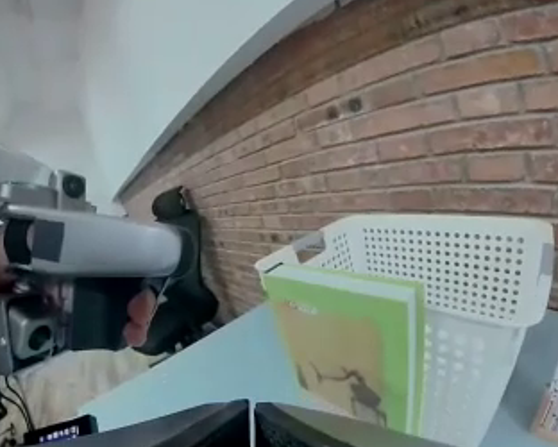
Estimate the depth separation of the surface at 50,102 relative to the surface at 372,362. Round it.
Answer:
approx. 281 cm
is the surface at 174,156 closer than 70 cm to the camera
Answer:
no
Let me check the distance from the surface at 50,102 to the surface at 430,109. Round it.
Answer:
approx. 459 cm
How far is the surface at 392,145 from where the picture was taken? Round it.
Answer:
approx. 59 cm
